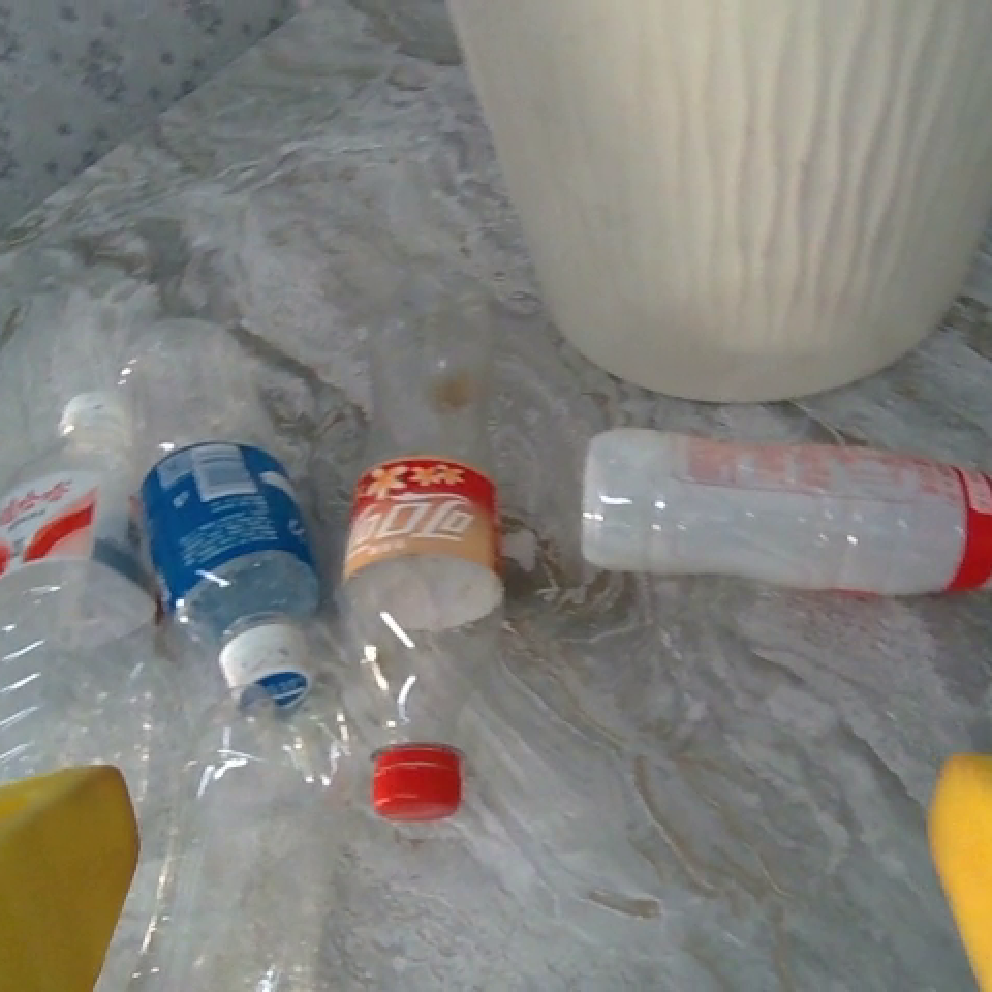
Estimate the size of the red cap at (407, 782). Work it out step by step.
Actual size: about 2.8 cm
Opposite edges: (375, 782), (459, 782)
Size in the image = 459 - 375 = 84 px
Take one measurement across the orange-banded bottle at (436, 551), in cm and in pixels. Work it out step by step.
Actual size: about 5.8 cm
Opposite edges: (346, 551), (499, 551)
Size in the image = 499 - 346 = 153 px
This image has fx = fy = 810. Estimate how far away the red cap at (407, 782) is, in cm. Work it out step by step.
Distance = focal length * actual size / size in the image = 810 * 2.8 / 84 = 27.0 cm
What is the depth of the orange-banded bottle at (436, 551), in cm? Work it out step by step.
Distance = focal length * actual size / size in the image = 810 * 5.8 / 153 = 30.7 cm
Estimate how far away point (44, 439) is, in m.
0.464
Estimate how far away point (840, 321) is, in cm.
33.2
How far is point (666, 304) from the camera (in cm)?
33.8
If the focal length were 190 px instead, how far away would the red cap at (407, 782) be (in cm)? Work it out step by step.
Distance = focal length * actual size / size in the image = 190 * 2.8 / 84 = 6.3 cm
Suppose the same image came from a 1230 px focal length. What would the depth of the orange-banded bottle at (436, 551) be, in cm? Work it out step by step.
Distance = focal length * actual size / size in the image = 1230 * 5.8 / 153 = 46.6 cm
